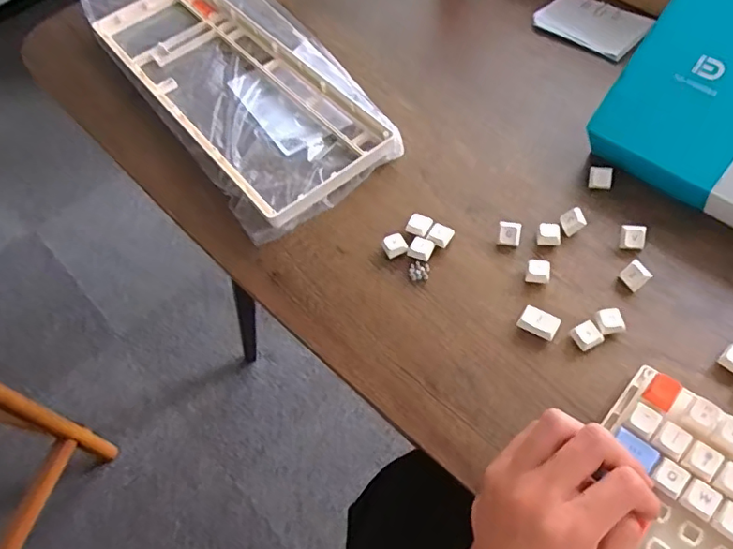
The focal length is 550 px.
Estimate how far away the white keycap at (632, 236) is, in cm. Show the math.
Edges: (619, 238), (646, 238)
Physical span: about 2.1 cm
Span in pixels = 646 - 619 = 27 px
Depth = focal length * physical span / span in pixels = 550 * 2.1 / 27 = 42.8 cm
